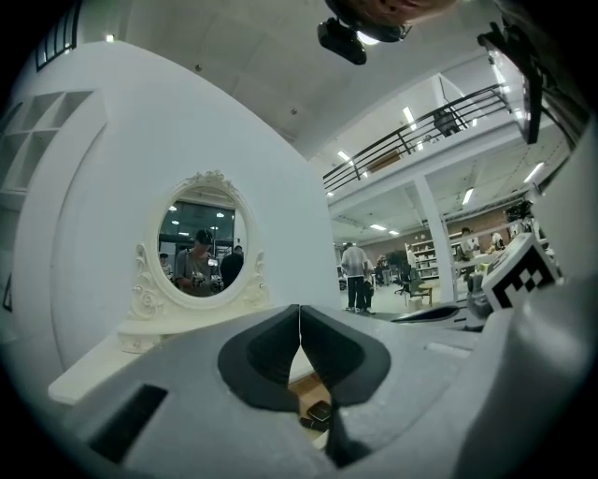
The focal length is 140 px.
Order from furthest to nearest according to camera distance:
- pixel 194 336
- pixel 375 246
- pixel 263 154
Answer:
pixel 375 246
pixel 263 154
pixel 194 336

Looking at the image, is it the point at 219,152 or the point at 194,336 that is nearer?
the point at 194,336

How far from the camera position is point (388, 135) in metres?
2.662

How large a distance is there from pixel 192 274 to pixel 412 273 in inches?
189.78

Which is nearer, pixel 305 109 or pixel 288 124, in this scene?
pixel 305 109

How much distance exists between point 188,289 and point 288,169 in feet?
3.719

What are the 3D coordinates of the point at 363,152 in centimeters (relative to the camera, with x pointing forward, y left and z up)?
(328.5, -171.6, 229.2)

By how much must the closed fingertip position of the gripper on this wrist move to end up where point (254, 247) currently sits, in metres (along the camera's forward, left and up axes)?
(0.658, 0.260, -0.007)

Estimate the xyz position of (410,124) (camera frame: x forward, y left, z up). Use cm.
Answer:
(223.1, -258.3, 260.3)

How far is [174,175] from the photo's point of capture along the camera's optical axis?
0.553 m

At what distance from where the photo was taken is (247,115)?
3.312ft

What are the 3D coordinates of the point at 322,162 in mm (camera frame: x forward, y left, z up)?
(5584, -1000, 3193)

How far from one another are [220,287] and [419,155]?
11.631 feet

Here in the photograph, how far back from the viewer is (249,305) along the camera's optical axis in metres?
0.660

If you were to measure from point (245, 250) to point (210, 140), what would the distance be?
0.755 meters

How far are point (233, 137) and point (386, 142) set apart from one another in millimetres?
3782

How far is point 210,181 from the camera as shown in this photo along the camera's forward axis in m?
0.671

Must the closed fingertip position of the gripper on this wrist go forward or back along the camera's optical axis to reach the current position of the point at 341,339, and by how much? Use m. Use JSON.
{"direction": "back", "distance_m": 0.046}

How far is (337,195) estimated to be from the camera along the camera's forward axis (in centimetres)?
377.4

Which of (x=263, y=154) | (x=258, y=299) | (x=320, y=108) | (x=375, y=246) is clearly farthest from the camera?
(x=375, y=246)

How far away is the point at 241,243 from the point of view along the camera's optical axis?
2.530 ft

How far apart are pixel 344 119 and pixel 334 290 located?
201.70 inches

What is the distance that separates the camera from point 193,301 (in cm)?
50.3

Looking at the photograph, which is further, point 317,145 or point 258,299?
point 317,145

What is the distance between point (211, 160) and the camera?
706 mm

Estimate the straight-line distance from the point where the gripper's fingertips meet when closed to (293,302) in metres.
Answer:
0.830

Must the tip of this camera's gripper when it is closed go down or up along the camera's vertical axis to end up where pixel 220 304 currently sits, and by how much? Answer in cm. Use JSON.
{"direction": "down", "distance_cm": 26.5}
